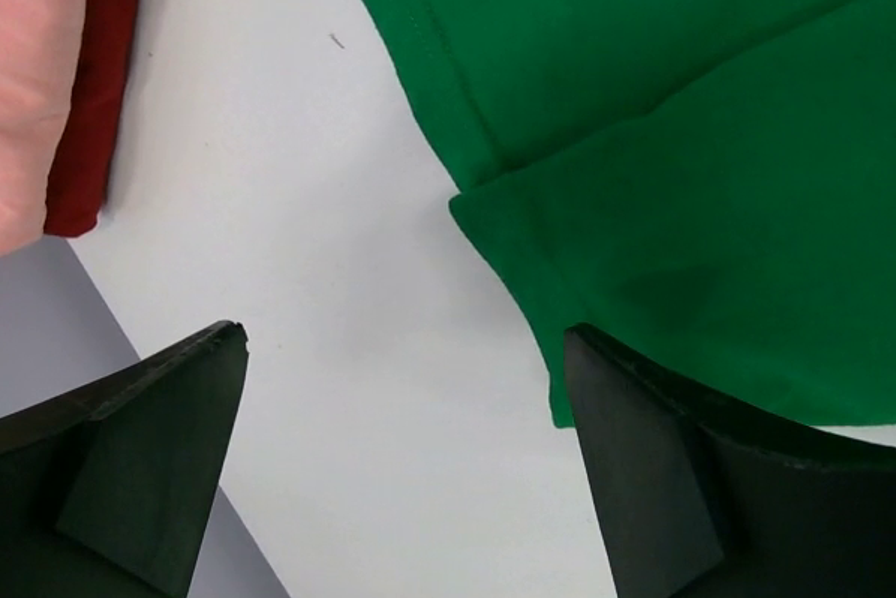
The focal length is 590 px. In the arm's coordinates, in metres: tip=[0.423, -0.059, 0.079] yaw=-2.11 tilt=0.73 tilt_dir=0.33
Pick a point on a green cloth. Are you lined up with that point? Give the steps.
Green cloth: pixel (651, 84)
Spot straight below the gripper: (484, 268)
Gap right in the picture: about 0.039 m
Gap up in the picture: about 0.057 m
Picture right, in the arm's axes = (cos(yaw), sin(yaw)) = (cos(-2.11), sin(-2.11)) = (-0.513, -0.858)
Picture up, in the arm's axes = (-sin(yaw), cos(yaw)) = (0.858, -0.513)
Move = gap right * picture right + gap up * picture up = 0.039 * (-0.513, -0.858) + 0.057 * (0.858, -0.513) = (0.029, -0.063) m
New position = tip + move = (0.423, -0.059) + (0.029, -0.063) = (0.452, -0.122) m
Distance to move = sqrt(0.029^2 + (-0.063)^2) = 0.069 m
Lined up (within 0.02 m)? 0.069 >= 0.02, so no
